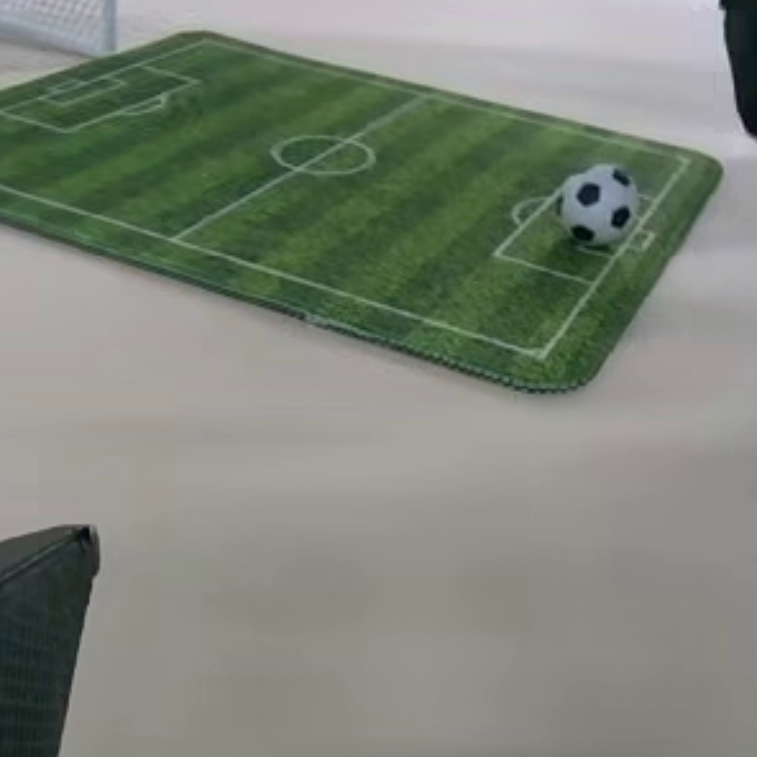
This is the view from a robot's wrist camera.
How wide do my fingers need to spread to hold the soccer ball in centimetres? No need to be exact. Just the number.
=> 2
